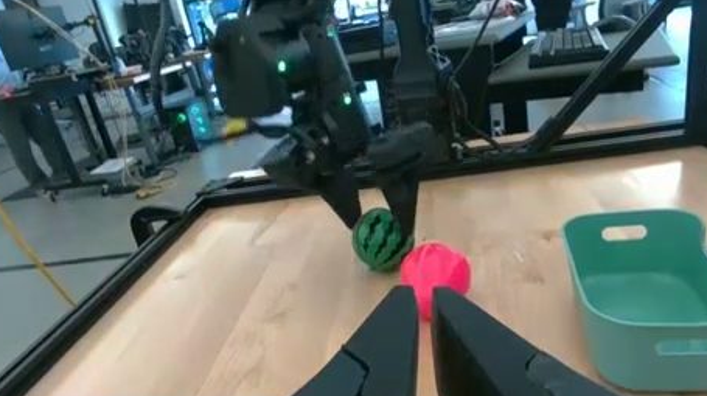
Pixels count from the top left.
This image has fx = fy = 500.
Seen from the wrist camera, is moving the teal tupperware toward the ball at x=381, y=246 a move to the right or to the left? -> Left
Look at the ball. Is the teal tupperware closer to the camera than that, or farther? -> Closer
